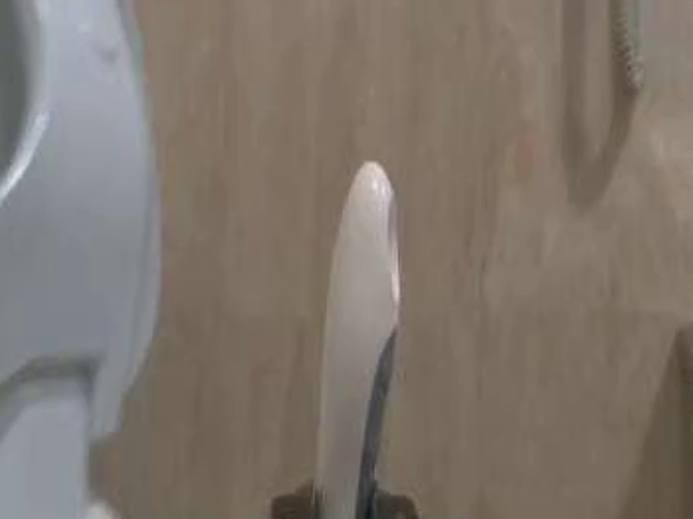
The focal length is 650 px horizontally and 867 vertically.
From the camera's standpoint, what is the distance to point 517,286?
650 mm

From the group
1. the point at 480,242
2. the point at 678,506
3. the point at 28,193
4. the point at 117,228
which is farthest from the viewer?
the point at 480,242

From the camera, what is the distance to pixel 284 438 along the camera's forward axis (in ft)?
2.400

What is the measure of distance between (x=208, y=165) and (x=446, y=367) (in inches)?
13.59

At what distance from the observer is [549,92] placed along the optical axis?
654mm

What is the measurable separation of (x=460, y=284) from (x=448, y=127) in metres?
0.124

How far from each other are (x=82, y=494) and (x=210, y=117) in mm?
468

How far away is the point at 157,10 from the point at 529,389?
1.893 feet

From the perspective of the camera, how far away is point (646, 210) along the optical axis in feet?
2.013

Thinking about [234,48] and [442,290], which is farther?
[234,48]

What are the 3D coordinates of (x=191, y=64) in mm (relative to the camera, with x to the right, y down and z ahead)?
(-197, -183, 814)

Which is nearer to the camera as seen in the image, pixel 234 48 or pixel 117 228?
pixel 117 228

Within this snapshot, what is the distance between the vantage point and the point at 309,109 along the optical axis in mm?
748

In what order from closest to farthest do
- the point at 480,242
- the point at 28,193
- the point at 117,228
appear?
the point at 28,193, the point at 117,228, the point at 480,242

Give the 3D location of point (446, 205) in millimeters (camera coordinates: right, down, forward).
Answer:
(102, -42, 682)

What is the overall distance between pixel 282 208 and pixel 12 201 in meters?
0.432

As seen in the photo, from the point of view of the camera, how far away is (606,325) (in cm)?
61.8

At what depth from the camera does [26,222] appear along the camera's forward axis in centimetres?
34.7

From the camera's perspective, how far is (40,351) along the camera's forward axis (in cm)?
37.5

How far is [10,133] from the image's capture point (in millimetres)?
377

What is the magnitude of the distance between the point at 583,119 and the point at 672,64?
0.083 metres

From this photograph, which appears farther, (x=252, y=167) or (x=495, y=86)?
(x=252, y=167)

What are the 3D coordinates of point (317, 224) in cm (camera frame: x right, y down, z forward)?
(-3.5, -2.9, 73.6)
